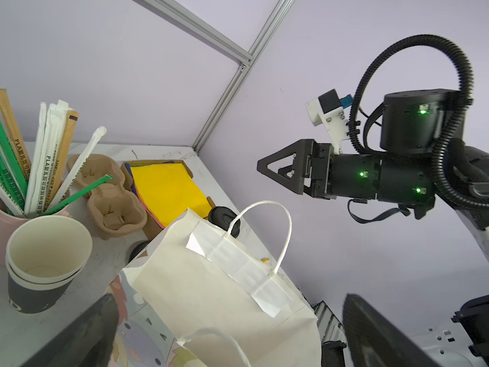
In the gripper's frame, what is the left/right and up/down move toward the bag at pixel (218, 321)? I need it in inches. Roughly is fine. Move the gripper 1 inch to the left and 9 inches down.
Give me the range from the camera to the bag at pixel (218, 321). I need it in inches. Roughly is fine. 13 inches.
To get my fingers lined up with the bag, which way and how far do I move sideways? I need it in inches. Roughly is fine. Left by 1 inch.
